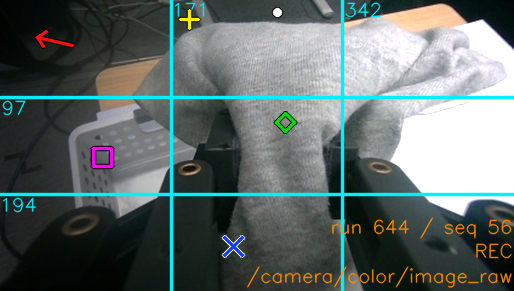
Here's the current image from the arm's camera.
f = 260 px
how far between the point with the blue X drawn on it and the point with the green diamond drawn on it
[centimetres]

4.2

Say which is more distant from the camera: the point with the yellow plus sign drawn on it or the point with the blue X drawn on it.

point with the yellow plus sign drawn on it

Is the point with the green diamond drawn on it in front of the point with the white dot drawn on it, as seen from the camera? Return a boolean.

True

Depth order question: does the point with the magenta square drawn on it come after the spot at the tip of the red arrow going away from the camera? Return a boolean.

False

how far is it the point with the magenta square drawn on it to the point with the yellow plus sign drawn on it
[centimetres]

136.8

